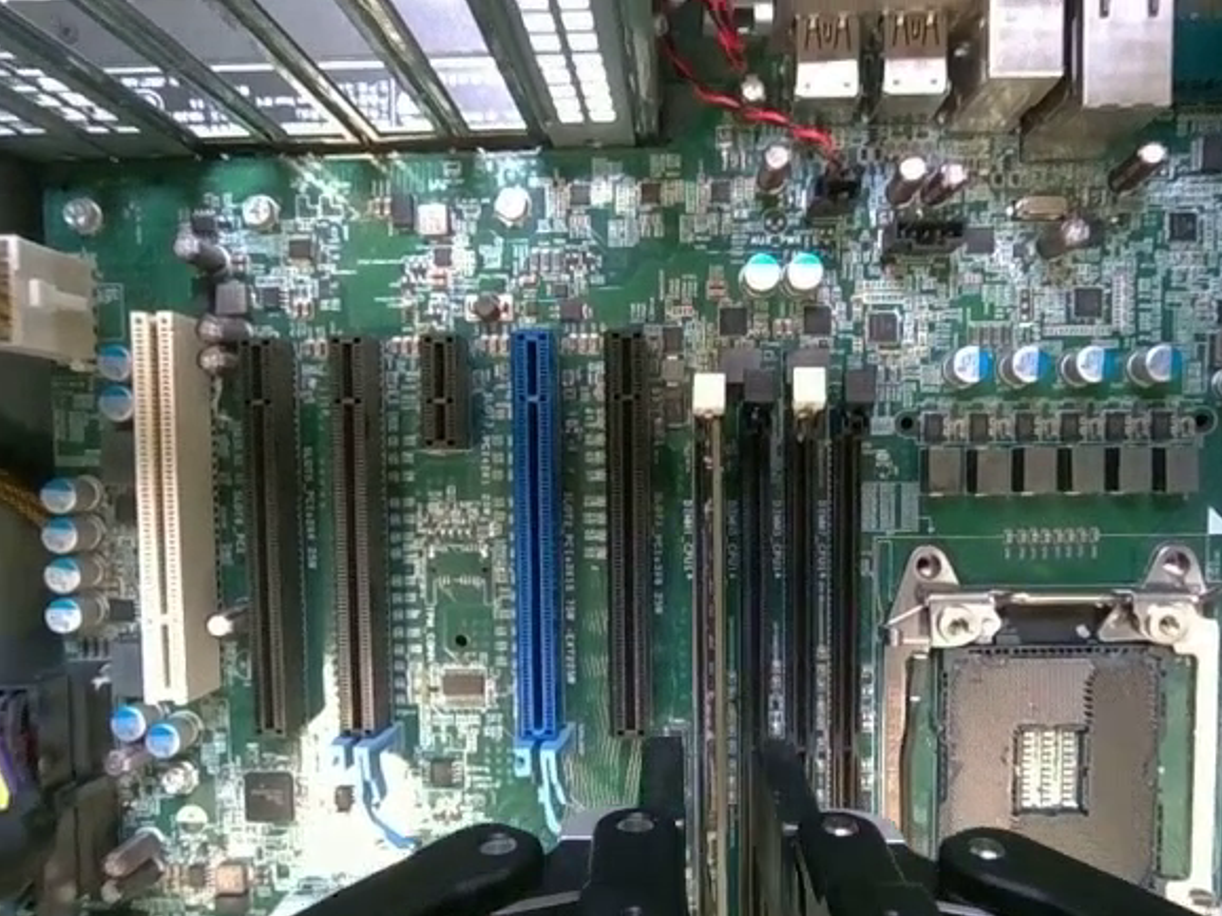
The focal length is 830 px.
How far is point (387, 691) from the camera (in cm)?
19.3
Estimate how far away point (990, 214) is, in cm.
18.4
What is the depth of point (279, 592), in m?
0.185
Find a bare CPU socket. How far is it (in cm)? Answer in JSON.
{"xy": [1047, 733], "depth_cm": 18.7}
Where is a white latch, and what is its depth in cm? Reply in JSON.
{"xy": [710, 395], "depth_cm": 17.1}
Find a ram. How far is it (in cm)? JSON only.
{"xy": [714, 625], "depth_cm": 18.8}
